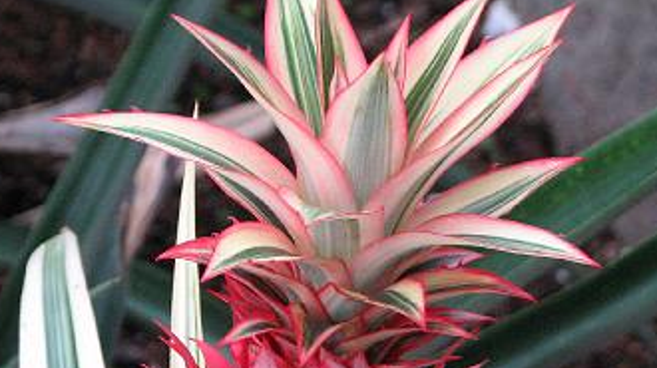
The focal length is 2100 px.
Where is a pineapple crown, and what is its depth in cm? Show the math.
Position in the image: (363, 168)
Edges: (68, 120), (590, 259)
Span in the image = sqrt((590 - 68)**2 + (259 - 120)**2) = 540 px
True span ~ 16.0 cm
Distance from the camera = focal length * true span / span in the image = 2100 * 16.0 / 540 = 62.2 cm
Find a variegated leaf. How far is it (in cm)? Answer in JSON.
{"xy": [293, 30], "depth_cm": 63.5}
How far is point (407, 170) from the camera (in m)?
0.610
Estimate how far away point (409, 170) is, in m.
0.610
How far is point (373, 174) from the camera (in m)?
0.615
